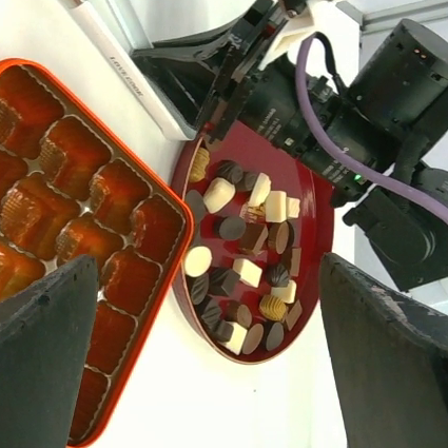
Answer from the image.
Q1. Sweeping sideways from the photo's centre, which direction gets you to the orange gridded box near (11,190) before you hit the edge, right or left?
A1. Left.

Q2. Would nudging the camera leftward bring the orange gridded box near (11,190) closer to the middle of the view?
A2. Yes.

